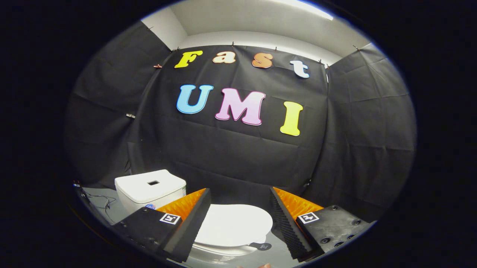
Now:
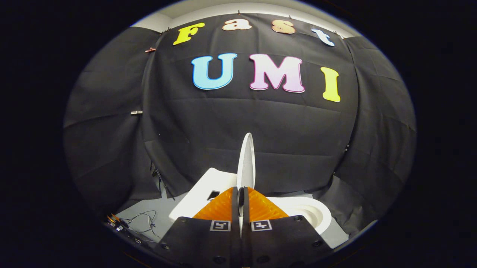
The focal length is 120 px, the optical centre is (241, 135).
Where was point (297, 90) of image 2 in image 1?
[254, 123]
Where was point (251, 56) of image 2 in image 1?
[223, 89]
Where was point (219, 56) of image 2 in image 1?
[200, 87]
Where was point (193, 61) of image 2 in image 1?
[181, 87]
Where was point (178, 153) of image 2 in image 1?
[151, 159]
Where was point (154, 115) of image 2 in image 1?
[142, 123]
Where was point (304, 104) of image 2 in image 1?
[259, 136]
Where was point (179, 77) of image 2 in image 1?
[168, 98]
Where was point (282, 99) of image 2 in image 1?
[239, 130]
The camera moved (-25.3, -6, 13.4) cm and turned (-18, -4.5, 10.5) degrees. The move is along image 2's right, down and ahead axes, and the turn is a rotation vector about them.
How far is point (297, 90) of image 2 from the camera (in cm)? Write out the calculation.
Same point in image 1: (254, 123)
Lens distortion: too large to triangulate
Depth ≈ 68.8 cm
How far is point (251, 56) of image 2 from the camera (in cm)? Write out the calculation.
Same point in image 1: (223, 89)
Lens distortion: too large to triangulate
Depth ≈ 63.4 cm
